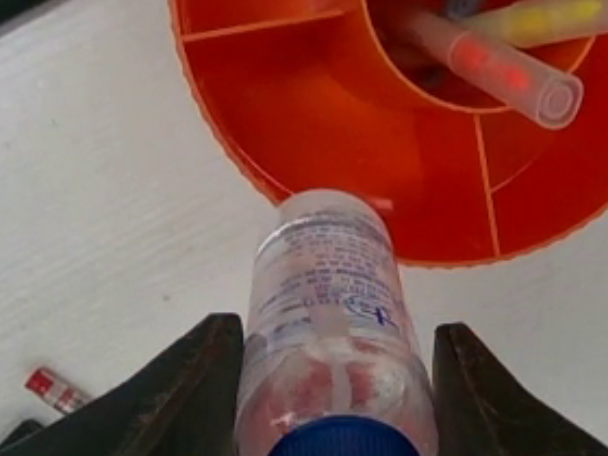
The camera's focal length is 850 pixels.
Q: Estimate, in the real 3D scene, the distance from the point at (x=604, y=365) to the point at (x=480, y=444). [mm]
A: About 278 millimeters, straight-line.
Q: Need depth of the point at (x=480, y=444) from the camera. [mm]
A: About 89 millimeters.
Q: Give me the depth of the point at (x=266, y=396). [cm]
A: Its depth is about 12.5 centimeters.
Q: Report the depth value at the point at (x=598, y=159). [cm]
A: The camera is 25.1 centimeters from the point at (x=598, y=159).
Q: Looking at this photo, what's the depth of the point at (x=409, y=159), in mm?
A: 291 millimeters or so.
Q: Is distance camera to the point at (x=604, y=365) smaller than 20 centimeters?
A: No
